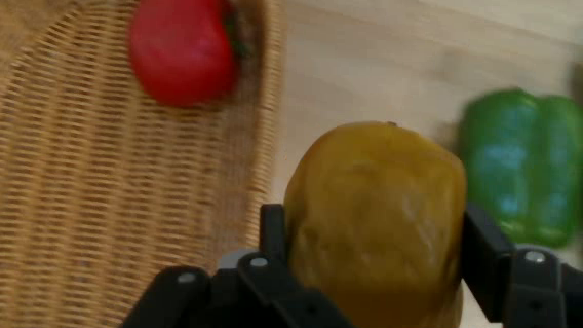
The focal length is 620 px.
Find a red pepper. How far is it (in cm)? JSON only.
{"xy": [182, 42], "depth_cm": 35.4}
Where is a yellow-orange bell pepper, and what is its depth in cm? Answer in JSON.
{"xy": [376, 215], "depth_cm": 15.6}
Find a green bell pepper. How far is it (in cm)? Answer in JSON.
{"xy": [522, 164], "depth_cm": 30.0}
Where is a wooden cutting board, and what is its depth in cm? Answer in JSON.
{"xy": [388, 35], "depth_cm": 40.0}
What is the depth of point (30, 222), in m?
0.41
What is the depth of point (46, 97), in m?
0.44
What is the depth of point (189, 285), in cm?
12.8
